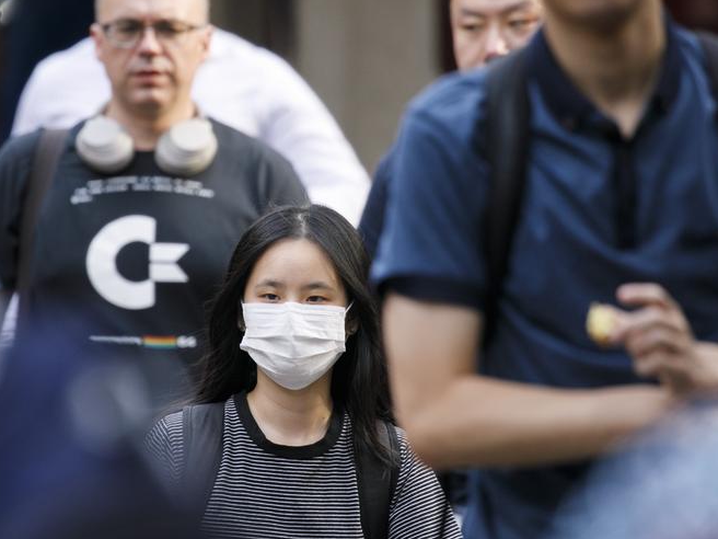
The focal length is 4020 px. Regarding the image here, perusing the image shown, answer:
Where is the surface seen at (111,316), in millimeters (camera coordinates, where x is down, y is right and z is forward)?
(129, -687, 11115)

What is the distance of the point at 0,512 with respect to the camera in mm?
2605

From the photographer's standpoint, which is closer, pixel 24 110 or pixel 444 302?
pixel 444 302

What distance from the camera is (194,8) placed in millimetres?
12165

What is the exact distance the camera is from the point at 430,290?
5555mm

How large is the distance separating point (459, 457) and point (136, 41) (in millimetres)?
6443

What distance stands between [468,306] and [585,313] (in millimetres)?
169

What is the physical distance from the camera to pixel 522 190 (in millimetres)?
5591

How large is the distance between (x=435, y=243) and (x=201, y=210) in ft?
19.1

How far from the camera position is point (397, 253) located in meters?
5.64

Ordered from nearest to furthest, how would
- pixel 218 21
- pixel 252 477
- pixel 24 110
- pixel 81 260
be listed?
pixel 252 477 < pixel 81 260 < pixel 24 110 < pixel 218 21

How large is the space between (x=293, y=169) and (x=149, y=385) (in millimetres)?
1311

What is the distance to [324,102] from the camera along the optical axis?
20.3 meters

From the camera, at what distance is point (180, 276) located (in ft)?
36.7

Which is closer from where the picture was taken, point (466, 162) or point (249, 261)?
point (466, 162)

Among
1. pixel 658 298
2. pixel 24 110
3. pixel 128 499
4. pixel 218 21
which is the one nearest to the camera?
pixel 128 499

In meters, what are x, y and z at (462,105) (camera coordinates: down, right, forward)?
(-0.23, 0.15, 5.71)

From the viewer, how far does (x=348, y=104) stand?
66.4 ft

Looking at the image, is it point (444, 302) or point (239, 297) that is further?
point (239, 297)

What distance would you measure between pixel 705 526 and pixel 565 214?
2461mm

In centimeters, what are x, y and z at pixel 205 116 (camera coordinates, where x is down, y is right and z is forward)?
(-46, -46, 1204)

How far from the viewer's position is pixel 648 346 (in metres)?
5.11

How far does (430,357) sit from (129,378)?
2.66 meters
